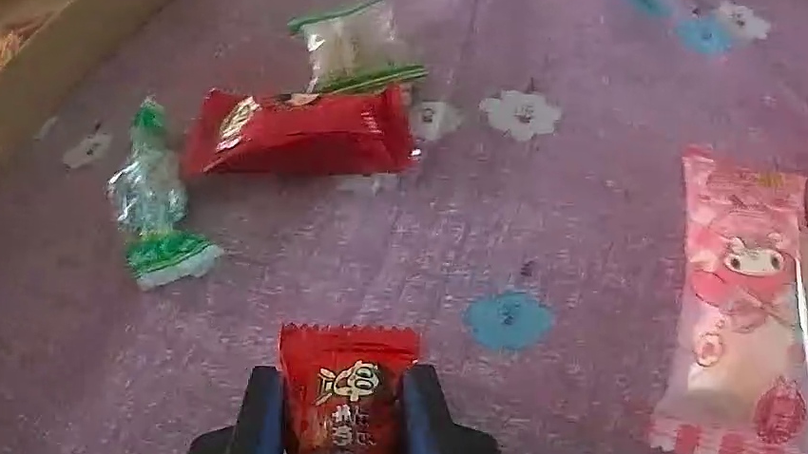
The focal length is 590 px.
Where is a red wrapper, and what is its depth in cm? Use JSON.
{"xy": [304, 134], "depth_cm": 16.3}
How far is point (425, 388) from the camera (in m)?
0.107
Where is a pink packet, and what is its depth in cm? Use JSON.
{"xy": [732, 408], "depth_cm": 10.0}
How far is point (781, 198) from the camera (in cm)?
12.4
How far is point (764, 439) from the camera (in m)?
0.095
